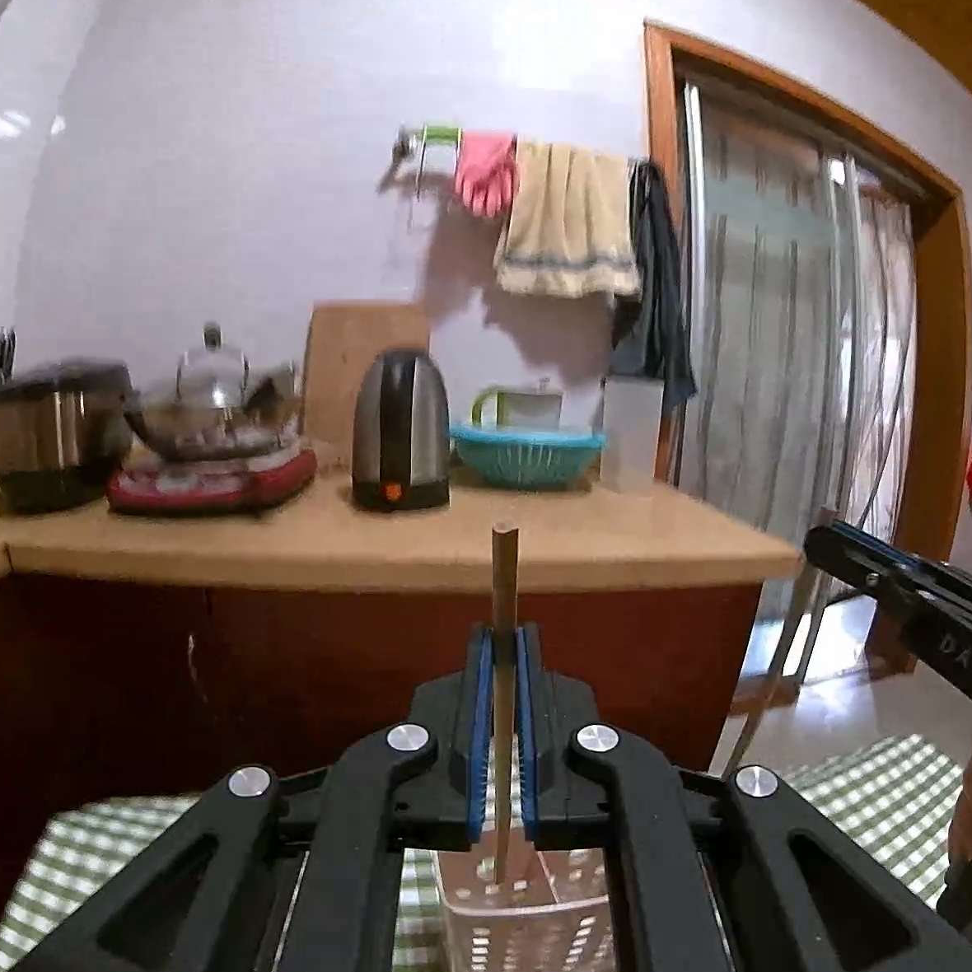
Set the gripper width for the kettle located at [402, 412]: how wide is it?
Close to 137 mm.
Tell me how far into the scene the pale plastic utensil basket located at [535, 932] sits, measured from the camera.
Estimated at 198 mm.
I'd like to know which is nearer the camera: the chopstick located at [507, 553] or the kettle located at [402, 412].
Should be the chopstick.
